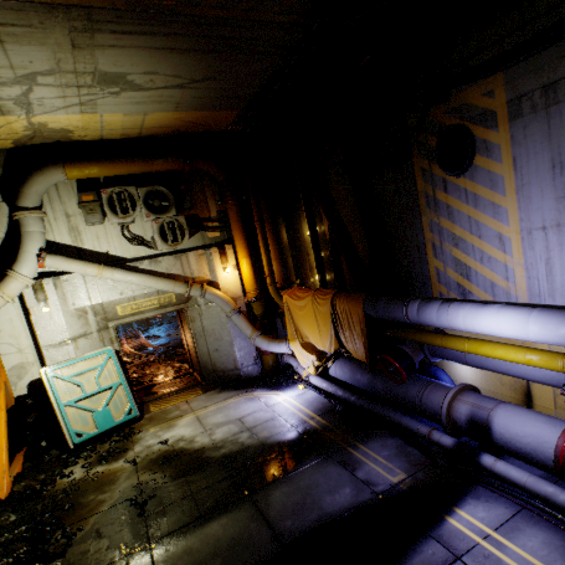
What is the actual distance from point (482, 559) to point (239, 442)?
17.0ft

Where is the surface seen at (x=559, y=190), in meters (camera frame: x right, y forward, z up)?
(3.81, 5.11, 1.26)

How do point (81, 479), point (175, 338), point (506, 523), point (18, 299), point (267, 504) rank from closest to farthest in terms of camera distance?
point (506, 523) → point (267, 504) → point (81, 479) → point (18, 299) → point (175, 338)

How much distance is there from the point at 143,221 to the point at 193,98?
12.6ft

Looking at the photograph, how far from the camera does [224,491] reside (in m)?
6.61

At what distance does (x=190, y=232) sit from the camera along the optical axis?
11917mm

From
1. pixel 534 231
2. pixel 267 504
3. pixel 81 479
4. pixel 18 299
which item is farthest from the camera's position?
pixel 18 299

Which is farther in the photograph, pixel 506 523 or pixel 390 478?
pixel 390 478

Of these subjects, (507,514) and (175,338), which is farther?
(175,338)

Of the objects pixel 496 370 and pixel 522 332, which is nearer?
pixel 522 332

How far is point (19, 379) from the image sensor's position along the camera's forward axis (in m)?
10.4

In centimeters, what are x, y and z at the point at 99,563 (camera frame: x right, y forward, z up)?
(-250, 566, -391)

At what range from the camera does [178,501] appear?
6.66 metres

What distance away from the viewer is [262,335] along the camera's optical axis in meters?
11.3

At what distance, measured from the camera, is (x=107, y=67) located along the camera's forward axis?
7.13 meters

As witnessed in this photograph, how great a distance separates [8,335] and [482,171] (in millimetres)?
11032

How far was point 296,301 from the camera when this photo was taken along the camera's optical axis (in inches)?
421

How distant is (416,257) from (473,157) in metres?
2.35

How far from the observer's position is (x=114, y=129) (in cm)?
1017

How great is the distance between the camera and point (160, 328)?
2446 centimetres

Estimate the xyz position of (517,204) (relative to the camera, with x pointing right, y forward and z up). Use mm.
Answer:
(3573, 5720, 1186)

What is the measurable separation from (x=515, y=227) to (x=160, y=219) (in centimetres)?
855

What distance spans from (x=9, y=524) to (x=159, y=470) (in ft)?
7.82
